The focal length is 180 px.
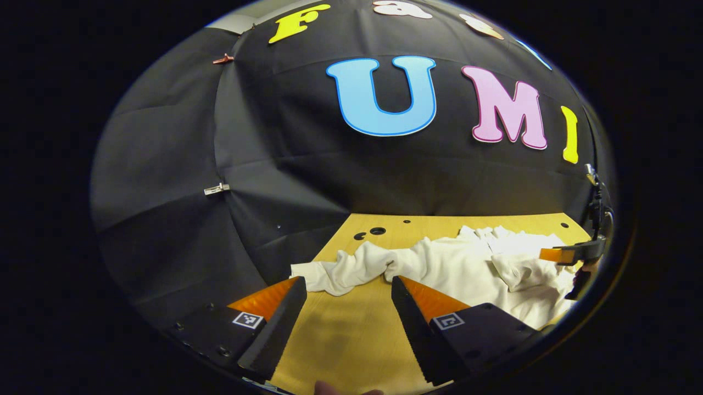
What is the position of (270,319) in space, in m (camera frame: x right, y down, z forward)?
(-0.046, 0.078, 0.071)

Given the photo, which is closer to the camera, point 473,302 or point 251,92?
point 473,302

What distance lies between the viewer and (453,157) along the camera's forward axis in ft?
1.557

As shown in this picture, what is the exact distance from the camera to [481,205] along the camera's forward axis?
537 millimetres

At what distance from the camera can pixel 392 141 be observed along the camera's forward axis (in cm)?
50.6

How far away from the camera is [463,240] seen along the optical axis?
43.2 cm

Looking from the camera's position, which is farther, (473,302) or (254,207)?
(254,207)

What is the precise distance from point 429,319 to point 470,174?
57.8 centimetres

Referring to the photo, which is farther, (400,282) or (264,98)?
(264,98)

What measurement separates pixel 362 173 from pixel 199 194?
0.593 m

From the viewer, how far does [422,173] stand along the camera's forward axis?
54.5 centimetres

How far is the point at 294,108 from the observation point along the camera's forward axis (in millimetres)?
512

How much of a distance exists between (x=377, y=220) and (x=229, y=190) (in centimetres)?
59.6

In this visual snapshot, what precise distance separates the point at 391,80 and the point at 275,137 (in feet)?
1.541

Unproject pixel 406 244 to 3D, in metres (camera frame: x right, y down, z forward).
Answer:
(0.170, 0.152, 0.504)

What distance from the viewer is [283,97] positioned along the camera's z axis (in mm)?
493

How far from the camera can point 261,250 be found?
2.105 feet
